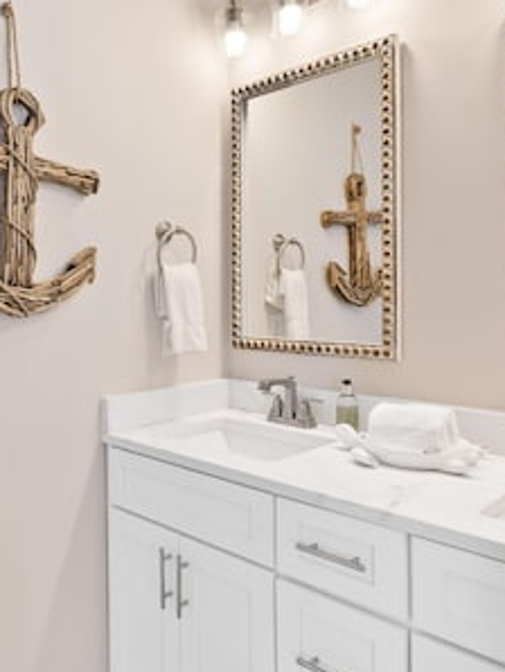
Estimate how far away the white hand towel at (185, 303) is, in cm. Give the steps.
Opposite edges: (181, 262), (190, 353)
Physical size: about 28.4 cm
Apparent size = sqrt((190 - 181)^2 + (353 - 262)^2) = 91 px
Focal length: about 610 px
Depth = focal length * physical size / apparent size = 610 * 28.4 / 91 = 190.4 cm
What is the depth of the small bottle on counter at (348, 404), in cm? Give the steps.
Opposite edges: (347, 378), (347, 426)
Physical size: about 13.6 cm
Apparent size = 426 - 378 = 48 px
Depth = focal length * physical size / apparent size = 610 * 13.6 / 48 = 172.8 cm
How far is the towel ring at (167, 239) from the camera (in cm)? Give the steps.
Opposite edges: (162, 221), (161, 267)
Physical size: about 14.7 cm
Apparent size = sqrt((162 - 161)^2 + (267 - 221)^2) = 46 px
Depth = focal length * physical size / apparent size = 610 * 14.7 / 46 = 194.9 cm
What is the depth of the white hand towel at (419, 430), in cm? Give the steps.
Opposite edges: (365, 427), (460, 434)
Physical size: about 22.1 cm
Apparent size = sqrt((460 - 365)^2 + (434 - 427)^2) = 95 px
Depth = focal length * physical size / apparent size = 610 * 22.1 / 95 = 141.9 cm
